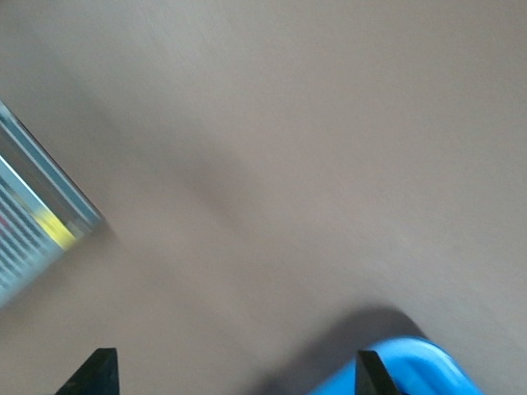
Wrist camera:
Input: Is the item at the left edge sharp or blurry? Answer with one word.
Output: Blurry
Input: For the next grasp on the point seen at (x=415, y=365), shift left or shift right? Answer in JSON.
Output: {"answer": "right"}
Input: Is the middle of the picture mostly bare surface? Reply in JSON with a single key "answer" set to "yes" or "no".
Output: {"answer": "yes"}
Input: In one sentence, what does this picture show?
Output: A blurry view of a plain greyish-beige surface, with a pale striped object with a yellow patch at the left edge, a bright blue object at the bottom right, and two dark gripper tips at the bottom edge.
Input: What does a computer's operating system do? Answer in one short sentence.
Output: It manages the computer's hardware and lets other programs run.
